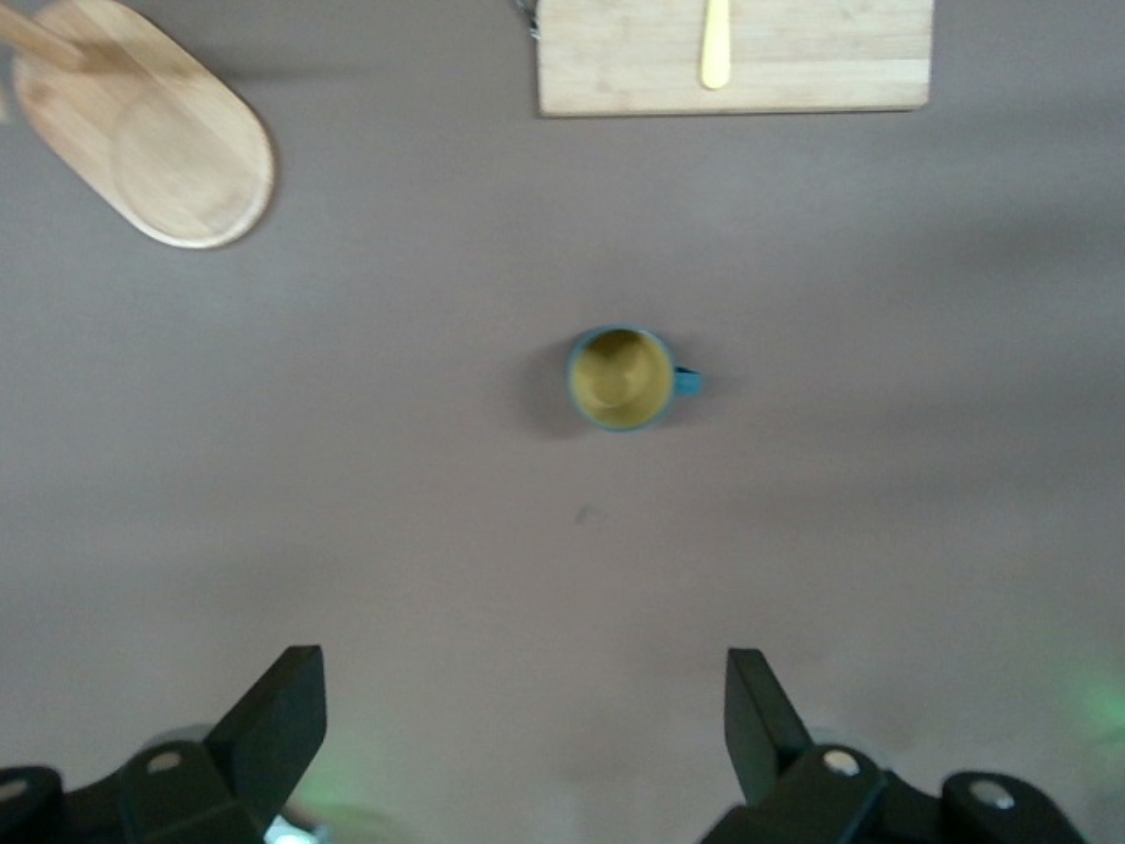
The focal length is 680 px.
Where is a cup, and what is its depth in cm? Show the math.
Location: (621, 378)
Endpoints: (575, 405), (667, 347)
Span in pixels = √((667 - 575)² + (405 - 347)²) = 109 px
True span ≈ 9.0 cm
Distance from the camera = focal length · true span / span in pixels = 680 · 9.0 / 109 = 56.1 cm
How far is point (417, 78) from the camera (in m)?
0.57
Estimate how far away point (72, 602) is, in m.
0.63
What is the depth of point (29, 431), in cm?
60.1
